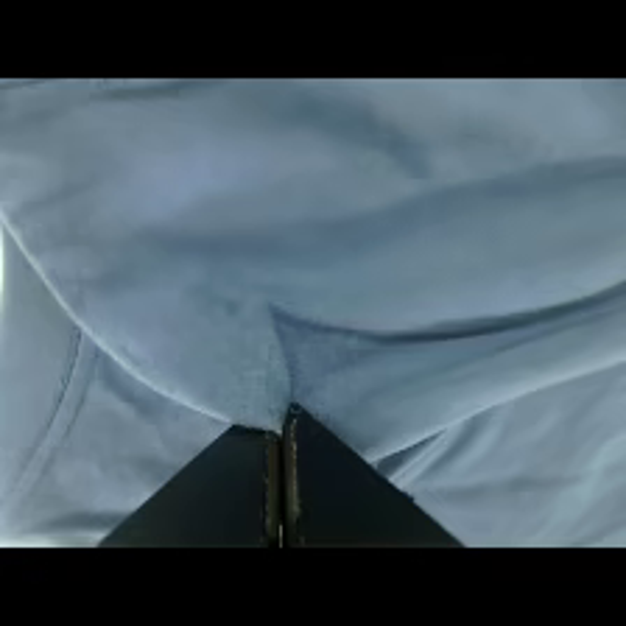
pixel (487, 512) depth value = 251 mm
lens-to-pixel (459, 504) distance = 249 mm
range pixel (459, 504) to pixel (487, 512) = 12 mm
